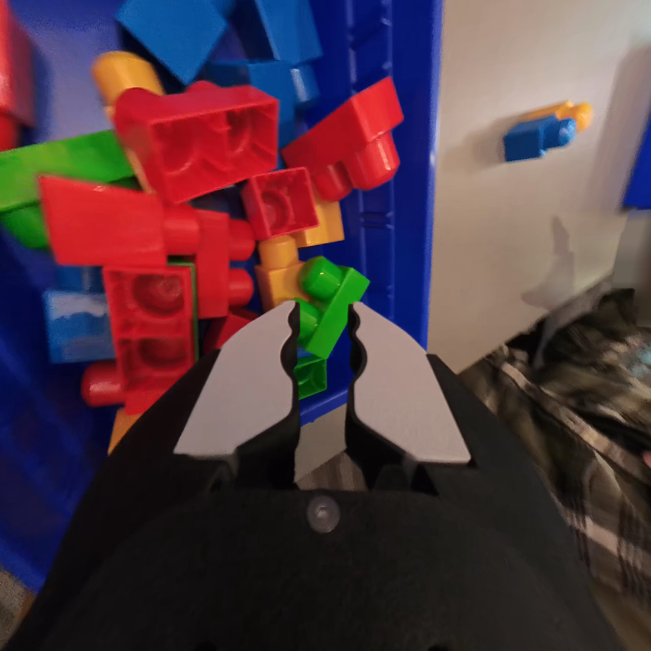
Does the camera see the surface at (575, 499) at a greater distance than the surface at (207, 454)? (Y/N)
Y
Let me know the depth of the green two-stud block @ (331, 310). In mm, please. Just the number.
182
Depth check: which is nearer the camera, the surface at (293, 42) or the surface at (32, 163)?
surface at (32, 163)
